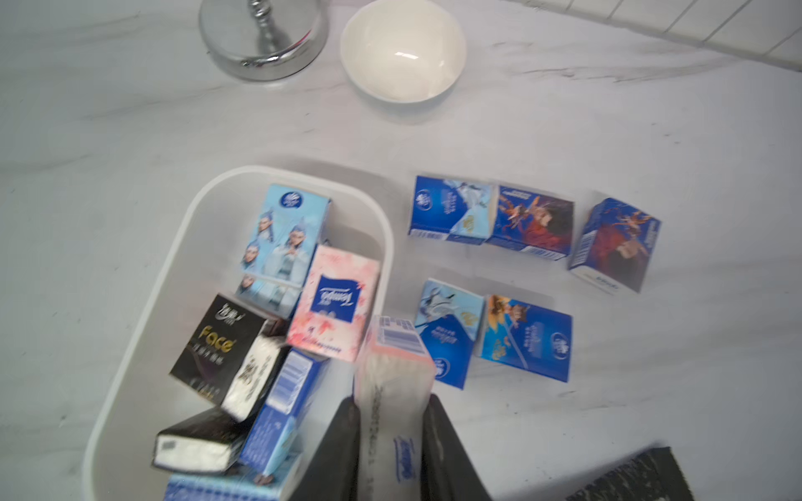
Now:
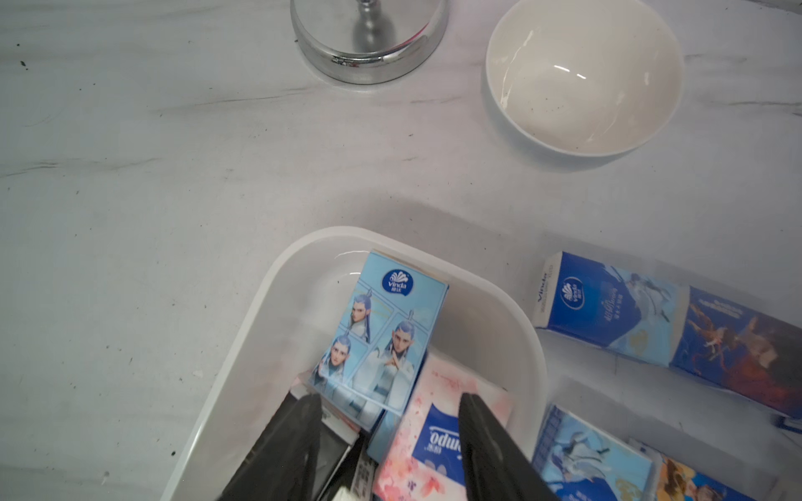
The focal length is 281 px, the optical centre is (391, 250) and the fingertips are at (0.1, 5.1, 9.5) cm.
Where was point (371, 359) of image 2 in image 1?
[275, 252]
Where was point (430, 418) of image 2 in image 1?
[321, 283]
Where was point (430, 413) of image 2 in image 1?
[321, 280]
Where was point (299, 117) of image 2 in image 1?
[216, 109]
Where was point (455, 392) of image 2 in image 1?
[336, 264]
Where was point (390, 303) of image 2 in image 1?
[286, 214]
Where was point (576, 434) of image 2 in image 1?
[433, 290]
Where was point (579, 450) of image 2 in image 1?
[435, 299]
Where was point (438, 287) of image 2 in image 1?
[322, 200]
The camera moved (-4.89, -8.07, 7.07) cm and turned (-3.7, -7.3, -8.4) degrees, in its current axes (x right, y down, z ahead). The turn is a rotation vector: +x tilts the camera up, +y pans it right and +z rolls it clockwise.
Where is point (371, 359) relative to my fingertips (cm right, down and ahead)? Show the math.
In image 1: (275, 252)
Lens distortion: small
Corrected for the turn = (275, 252) rotated by (3.7, 7.3, 8.4) degrees = (317, 220)
Shift in y = 220 − 359 = -139 px
Pixels from centre = 220 − 250 = -30 px
Depth = (focal length × move down − pixels from centre × move ahead) ÷ shift = (281 × (-8.07) − (-30) × 7.07) ÷ (-139) = (-2267.67 − (-212.1)) ÷ (-139) = -2055.57 ÷ (-139) = 14.8 cm
Right of the camera ≈ -1.0 cm
Down from the camera ≈ 5.3 cm
From the fingertips = (right, down, depth) − fingertips = (-1.0, 5.3, 14.8) − (0.1, 5.1, 9.5) = (-1.1, 0.2, 5.3) cm
Would the fingertips close on that exact spot? no
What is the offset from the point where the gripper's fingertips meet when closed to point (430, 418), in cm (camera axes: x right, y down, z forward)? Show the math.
In image 1: (321, 283)
Lens distortion: small
Corrected for the turn = (321, 283) rotated by (3.7, 7.3, 8.4) degrees = (356, 257)
Shift in y = 257 − 418 = -161 px
Pixels from centre = 257 − 250 = 7 px
Depth = (focal length × move down − pixels from centre × move ahead) ÷ shift = (281 × (-8.07) − 7 × 7.07) ÷ (-161) = (-2267.67 − 49.49) ÷ (-161) = -2317.16 ÷ (-161) = 14.4 cm
Right of the camera ≈ 2.0 cm
Down from the camera ≈ 8.0 cm
From the fingertips = (right, down, depth) − fingertips = (2.0, 8.0, 14.4) − (0.1, 5.1, 9.5) = (1.9, 2.9, 4.9) cm
Would the fingertips close on that exact spot? no
